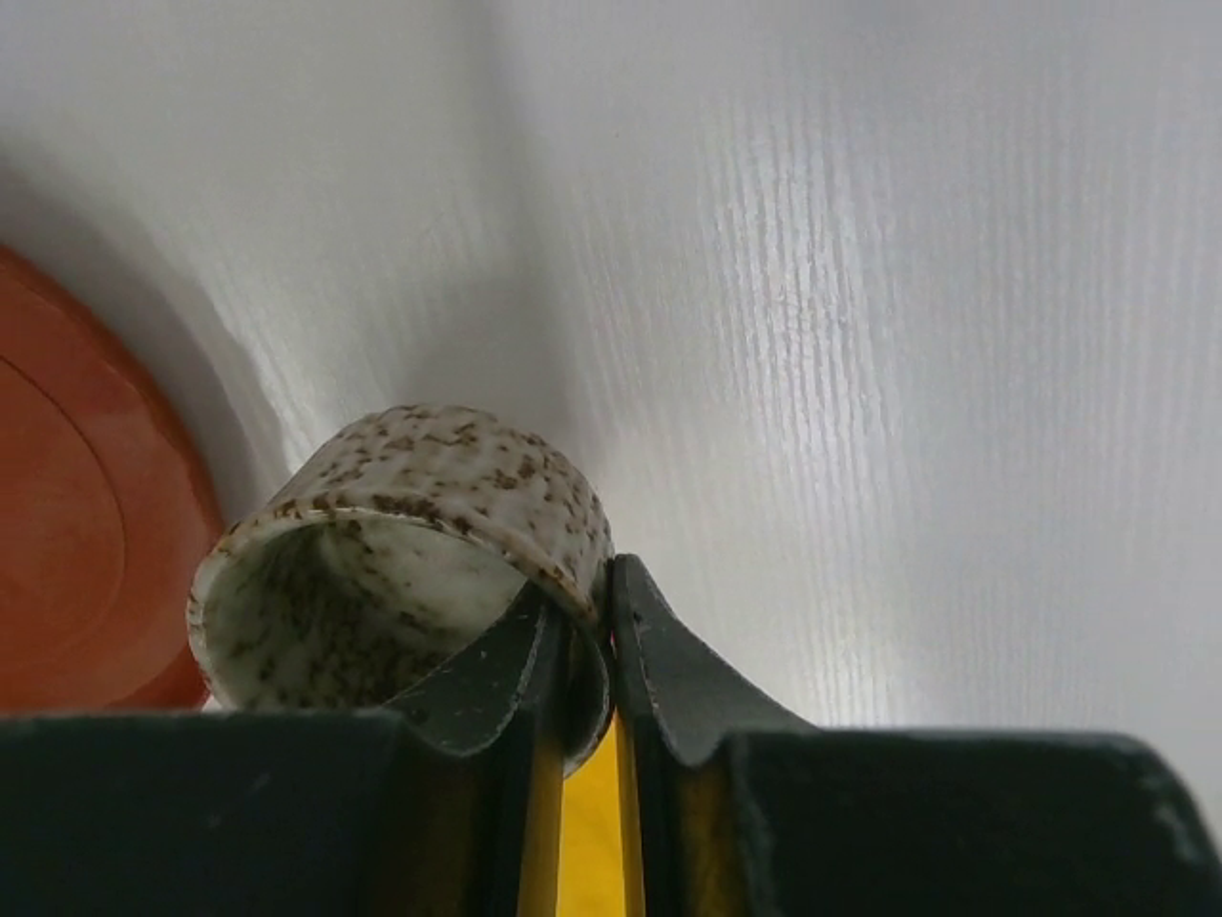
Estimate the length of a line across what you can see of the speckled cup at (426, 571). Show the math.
True size ≈ 5.8 cm
Edges: (224, 535), (600, 603)
Size in the image = √((600 - 224)² + (603 - 535)²) = 382 px
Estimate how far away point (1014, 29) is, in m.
0.141
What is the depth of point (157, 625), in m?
0.197
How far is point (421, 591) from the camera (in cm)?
16.0
